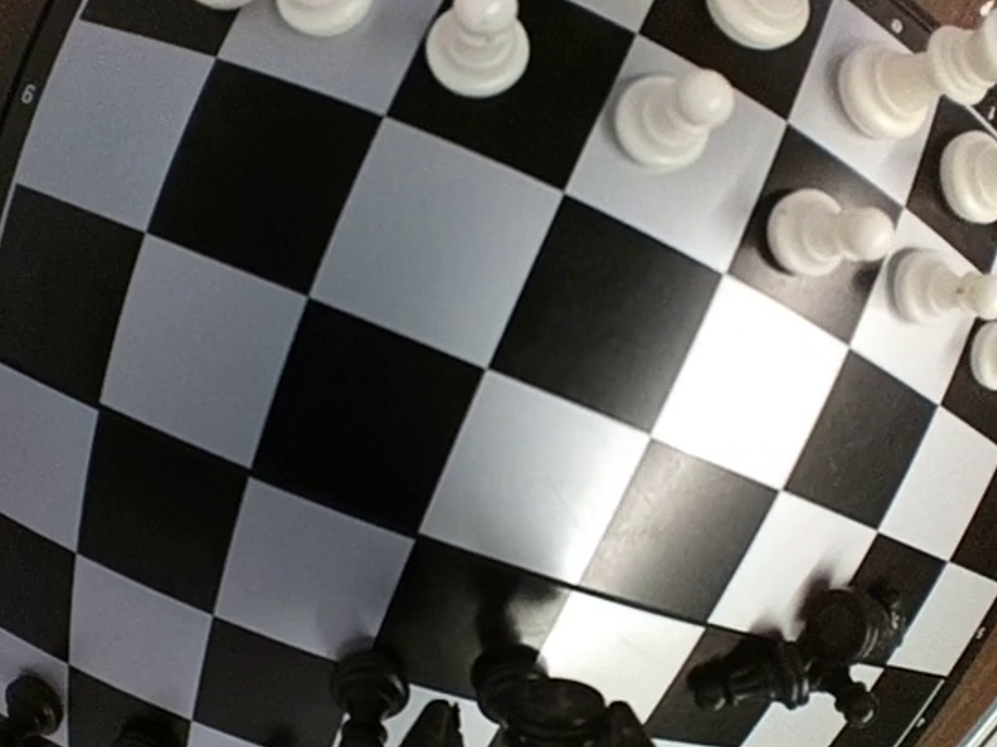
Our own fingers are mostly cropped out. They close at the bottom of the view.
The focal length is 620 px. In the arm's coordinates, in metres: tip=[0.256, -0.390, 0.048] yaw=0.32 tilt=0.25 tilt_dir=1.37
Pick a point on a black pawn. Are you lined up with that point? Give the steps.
Black pawn: pixel (368, 685)
Going straight down, the gripper lands at: (528, 730)
Offset right in the image ≈ -0.028 m
Offset up in the image ≈ -0.001 m
Image right, in the arm's axes = (cos(yaw), sin(yaw)) = (cos(0.32), sin(0.32)) = (0.949, 0.315)
Image up, in the arm's axes = (-sin(yaw), cos(yaw)) = (-0.315, 0.949)
Move = offset right * image right + offset up * image up = -0.028 * (0.949, 0.315) + (-0.001) * (-0.315, 0.949) = (-0.026, -0.010) m
New position = tip + move = (0.256, -0.390) + (-0.026, -0.010) = (0.230, -0.400) m
Distance to move = sqrt((-0.026)^2 + (-0.010)^2) = 0.028 m
Lined up (within 0.02 m)? 0.028 >= 0.02, so no
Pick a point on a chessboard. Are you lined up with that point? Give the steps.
Chessboard: pixel (340, 355)
Going straight down, the gripper lands at: (528, 730)
Offset right in the image ≈ -0.029 m
Offset up in the image ≈ 0.060 m
Image right, in the arm's axes = (cos(yaw), sin(yaw)) = (cos(0.32), sin(0.32)) = (0.949, 0.315)
Image up, in the arm's axes = (-sin(yaw), cos(yaw)) = (-0.315, 0.949)
Move = offset right * image right + offset up * image up = -0.029 * (0.949, 0.315) + 0.060 * (-0.315, 0.949) = (-0.046, 0.048) m
New position = tip + move = (0.256, -0.390) + (-0.046, 0.048) = (0.210, -0.342) m
Distance to move = sqrt((-0.046)^2 + 0.048^2) = 0.066 m
Lined up (within 0.02 m)? 0.066 >= 0.02, so no
